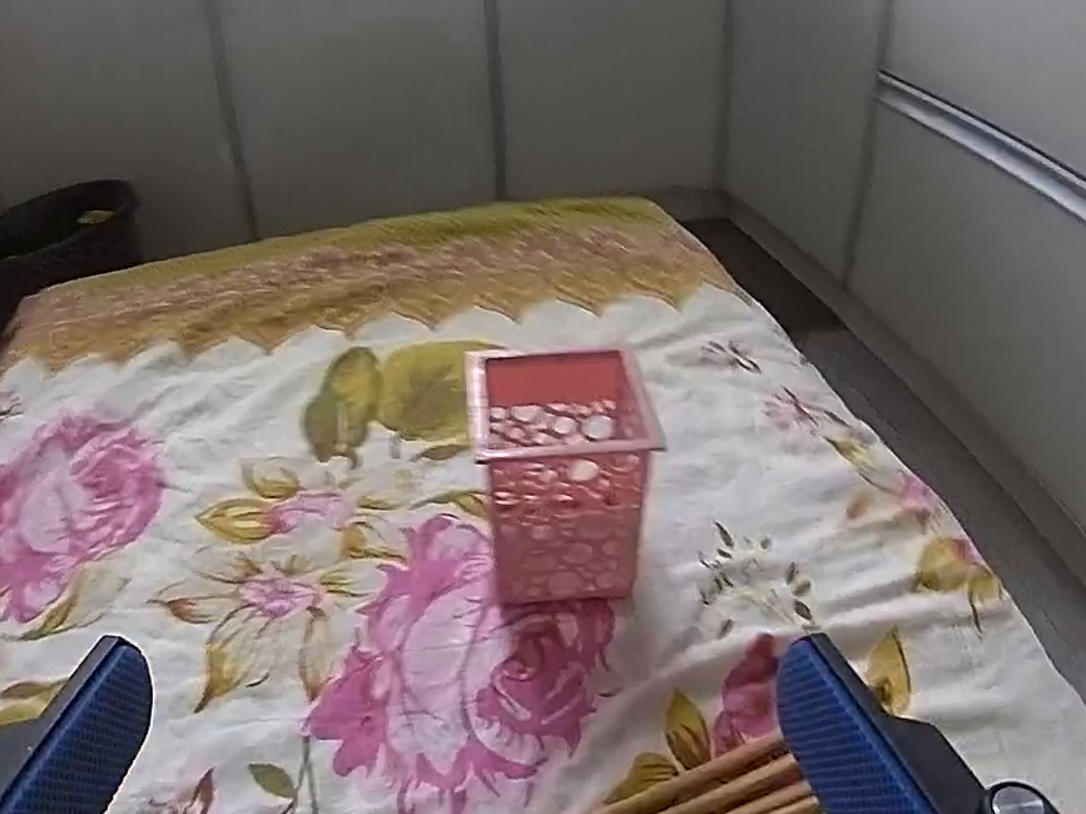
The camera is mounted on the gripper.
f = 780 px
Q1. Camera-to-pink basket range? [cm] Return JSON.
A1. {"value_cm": 33.3}

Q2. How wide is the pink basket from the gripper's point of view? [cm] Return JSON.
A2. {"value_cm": 6.7}

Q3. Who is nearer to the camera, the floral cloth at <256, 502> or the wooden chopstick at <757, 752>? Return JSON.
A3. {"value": "wooden chopstick"}

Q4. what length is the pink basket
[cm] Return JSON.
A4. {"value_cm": 11.8}

